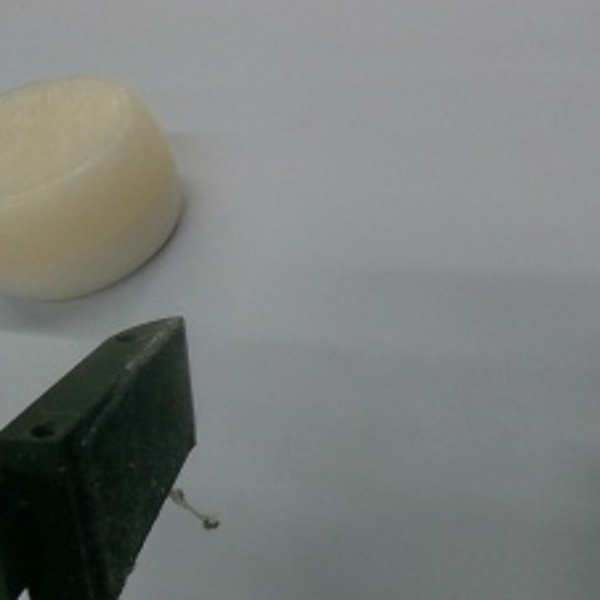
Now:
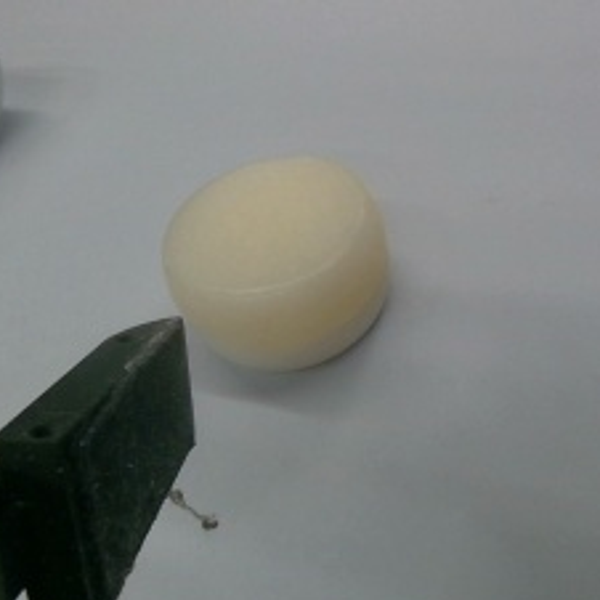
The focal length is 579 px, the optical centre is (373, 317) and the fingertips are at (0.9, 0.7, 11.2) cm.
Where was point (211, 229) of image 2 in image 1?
out of view
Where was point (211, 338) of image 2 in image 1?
out of view
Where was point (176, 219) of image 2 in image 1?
out of view
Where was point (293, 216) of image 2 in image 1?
[53, 131]
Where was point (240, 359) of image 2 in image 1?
[7, 286]
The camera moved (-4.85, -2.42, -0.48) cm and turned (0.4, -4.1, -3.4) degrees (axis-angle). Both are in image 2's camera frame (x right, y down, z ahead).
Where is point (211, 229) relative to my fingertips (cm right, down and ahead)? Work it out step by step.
In image 1: out of view, so can't triangulate
Depth by eye ≈ 16.6 cm
Right of the camera = (x − centre x) × depth ÷ focal length = (211 − 373) × 16.6 ÷ 579 = -4.6 cm
Down from the camera = (y − centre y) × depth ÷ focal length = (229 − 317) × 16.6 ÷ 579 = -2.5 cm
From the fingertips = (right, down, depth) − fingertips = (-4.6, -2.5, 16.6) − (0.9, 0.7, 11.2) = (-5.5, -3.2, 5.4) cm
Between the fingers? no
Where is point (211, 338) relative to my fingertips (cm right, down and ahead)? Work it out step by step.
In image 1: out of view, so can't triangulate
Depth by eye ≈ 16.1 cm
Right of the camera = (x − centre x) × depth ÷ focal length = (211 − 373) × 16.1 ÷ 579 = -4.5 cm
Down from the camera = (y − centre y) × depth ÷ focal length = (338 − 317) × 16.1 ÷ 579 = 0.6 cm
From the fingertips = (right, down, depth) − fingertips = (-4.5, 0.6, 16.1) − (0.9, 0.7, 11.2) = (-5.4, -0.1, 4.9) cm
Between the fingers? no
